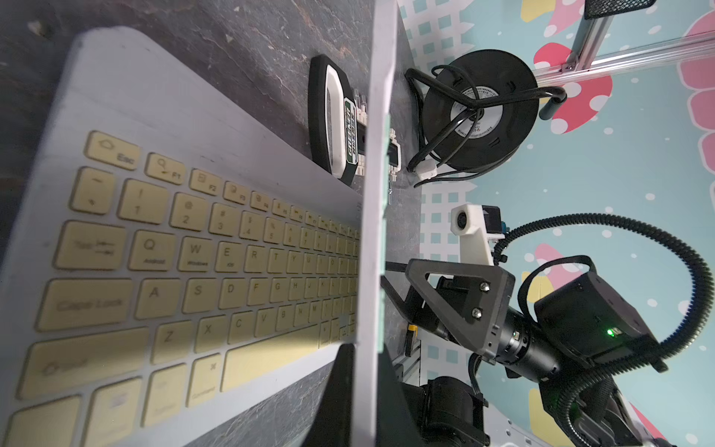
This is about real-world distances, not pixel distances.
Work out how far pixel (454, 211) is from pixel (274, 193). Answer: 0.214 meters
Which object, pixel (497, 176) or pixel (283, 350), has more distance to the camera? Answer: pixel (497, 176)
Need depth of pixel (454, 211) from the camera. Answer: 0.294 meters
Relative to the camera, is pixel (552, 109) nearer than pixel (199, 14)? True or false? Answer: false
